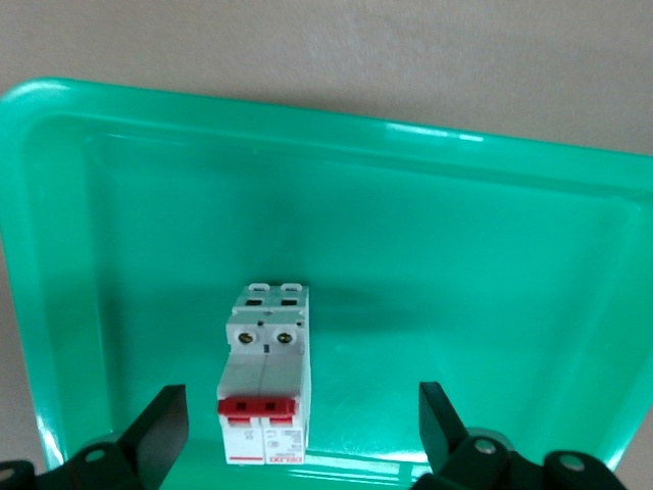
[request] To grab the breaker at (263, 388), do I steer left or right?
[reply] left
